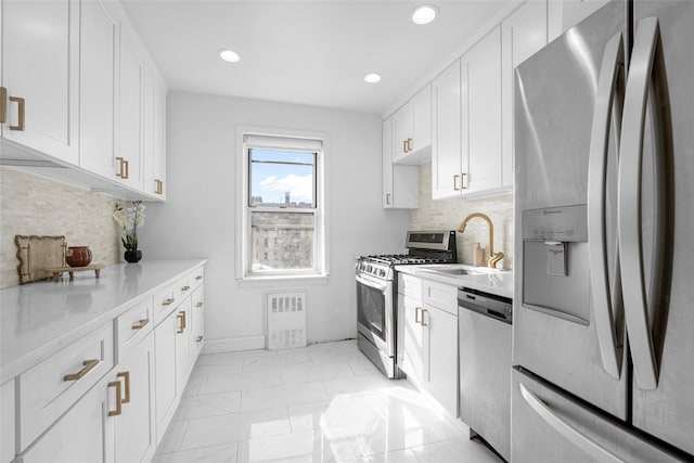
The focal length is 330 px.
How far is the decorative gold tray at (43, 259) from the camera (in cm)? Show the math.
Opposite edges: (14, 243), (66, 243)
True span: about 28.1 cm
Apparent span = 66 - 14 = 52 px
Distance = focal length * true span / apparent span = 330 * 28.1 / 52 = 178.3 cm
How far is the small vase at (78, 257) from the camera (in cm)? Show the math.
Opposite edges: (65, 256), (92, 256)
True span: about 15.5 cm
Apparent span = 92 - 65 = 27 px
Distance = focal length * true span / apparent span = 330 * 15.5 / 27 = 189.4 cm
